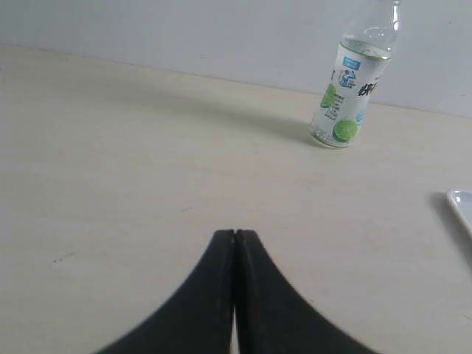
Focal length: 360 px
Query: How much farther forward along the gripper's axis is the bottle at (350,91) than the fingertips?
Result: That'd be 38.6 centimeters.
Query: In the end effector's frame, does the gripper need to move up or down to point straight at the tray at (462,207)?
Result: You'd move down.
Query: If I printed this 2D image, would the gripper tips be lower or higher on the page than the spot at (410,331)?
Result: In the 2D image, the gripper tips appear higher than the spot at (410,331).
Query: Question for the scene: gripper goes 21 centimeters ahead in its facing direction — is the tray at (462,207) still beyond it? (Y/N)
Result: Y
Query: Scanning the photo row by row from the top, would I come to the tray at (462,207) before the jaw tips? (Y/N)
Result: Y.
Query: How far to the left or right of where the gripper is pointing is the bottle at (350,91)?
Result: It's 15.3 centimeters right.
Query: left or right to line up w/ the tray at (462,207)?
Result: Right.
